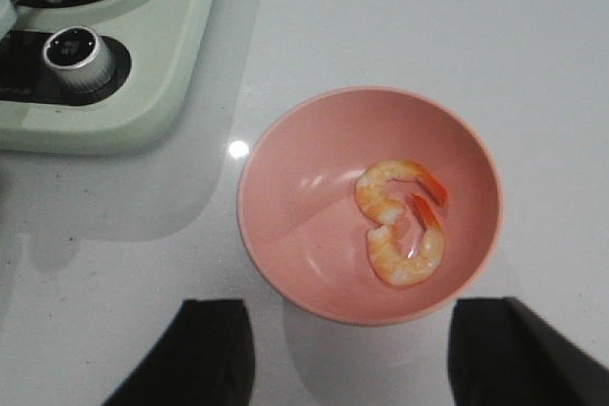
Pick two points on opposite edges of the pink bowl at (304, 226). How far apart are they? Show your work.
Actual span ≈ 13.3 cm
Edge pixels: (238, 205), (501, 205)
Span in the image = 501 - 238 = 263 px
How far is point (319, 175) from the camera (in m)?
0.34
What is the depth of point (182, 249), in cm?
33.8
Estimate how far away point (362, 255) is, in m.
0.32
